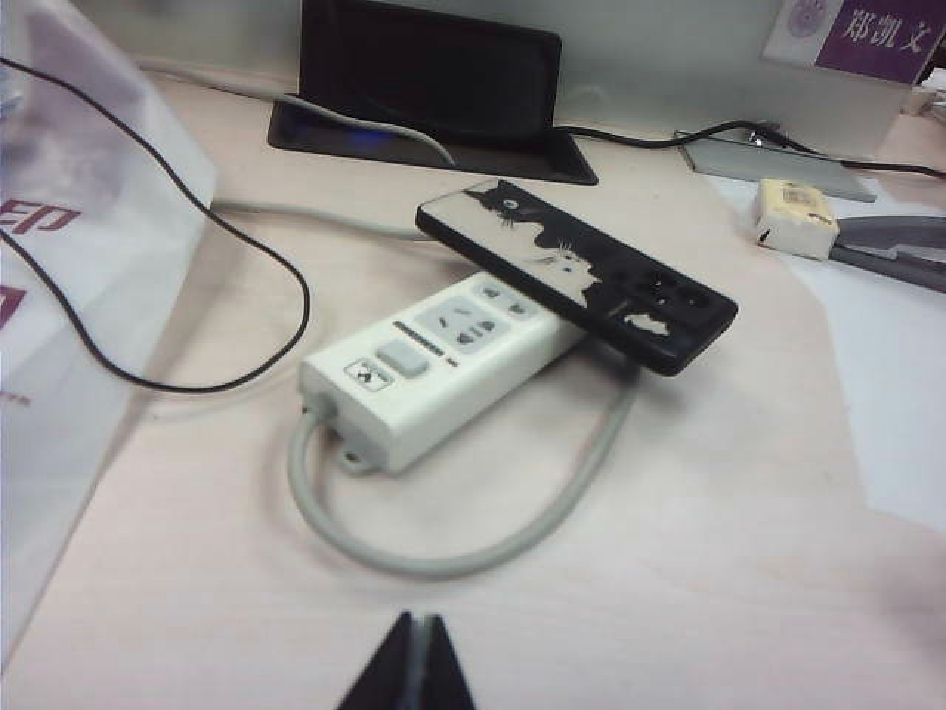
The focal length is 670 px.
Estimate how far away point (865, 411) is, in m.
0.379
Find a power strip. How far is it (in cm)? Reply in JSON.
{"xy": [405, 380], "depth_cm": 27.6}
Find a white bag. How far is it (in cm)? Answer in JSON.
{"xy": [90, 206], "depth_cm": 33.7}
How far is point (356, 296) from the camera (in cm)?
37.4
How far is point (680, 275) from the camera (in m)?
0.363
